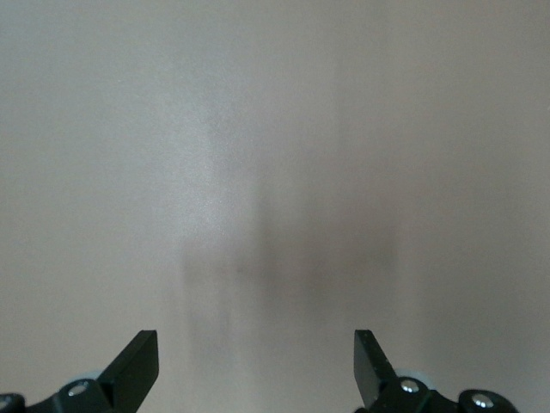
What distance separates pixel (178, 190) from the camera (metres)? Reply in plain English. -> Pixel (178, 190) appears at a camera distance of 0.249 m.
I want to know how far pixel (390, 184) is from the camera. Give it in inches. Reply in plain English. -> The estimated depth of pixel (390, 184) from the camera is 10.2 in.
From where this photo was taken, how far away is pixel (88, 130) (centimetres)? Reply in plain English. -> From the lens, pixel (88, 130) is about 24.4 cm away.
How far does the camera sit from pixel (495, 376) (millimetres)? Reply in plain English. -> The range from the camera to pixel (495, 376) is 269 mm.
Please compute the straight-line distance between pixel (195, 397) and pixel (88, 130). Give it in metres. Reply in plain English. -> In the real scene, pixel (195, 397) and pixel (88, 130) are separated by 0.218 m, point to point.
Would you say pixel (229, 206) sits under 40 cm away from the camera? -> Yes
